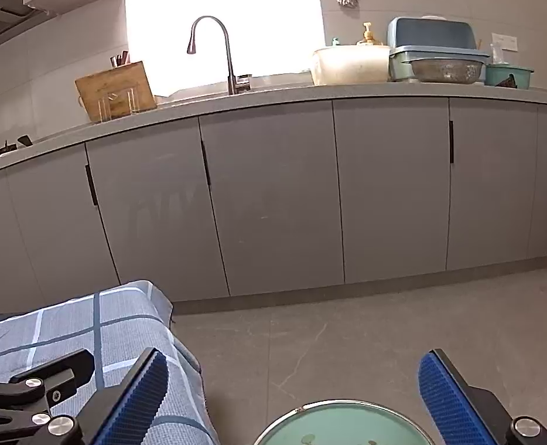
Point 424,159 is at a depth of 45 in.
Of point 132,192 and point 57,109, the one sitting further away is point 57,109.
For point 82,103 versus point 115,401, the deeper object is point 82,103.
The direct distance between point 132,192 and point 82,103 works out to 33 in.
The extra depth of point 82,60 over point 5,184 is 15 in.
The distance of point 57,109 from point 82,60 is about 12 in.
